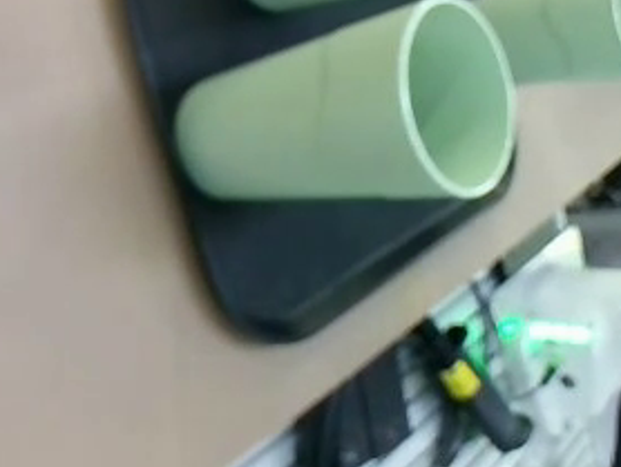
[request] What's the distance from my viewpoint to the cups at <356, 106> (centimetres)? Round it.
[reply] Maybe 32 centimetres.
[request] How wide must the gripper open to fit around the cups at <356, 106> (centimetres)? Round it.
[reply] Looks like 7 centimetres.
